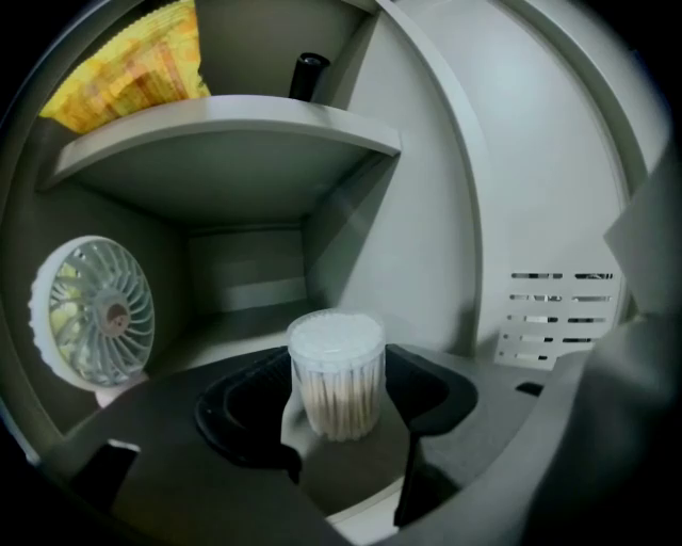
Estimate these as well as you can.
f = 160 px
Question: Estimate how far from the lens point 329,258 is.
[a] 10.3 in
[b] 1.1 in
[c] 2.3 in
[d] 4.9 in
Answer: a

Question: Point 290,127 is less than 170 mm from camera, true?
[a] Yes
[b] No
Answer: a

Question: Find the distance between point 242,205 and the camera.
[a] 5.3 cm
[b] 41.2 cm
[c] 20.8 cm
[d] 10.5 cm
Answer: c

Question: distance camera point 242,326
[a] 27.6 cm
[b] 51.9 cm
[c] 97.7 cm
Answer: a

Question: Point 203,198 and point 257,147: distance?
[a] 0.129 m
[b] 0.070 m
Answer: a

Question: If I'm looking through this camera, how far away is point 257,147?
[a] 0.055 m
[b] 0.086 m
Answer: b

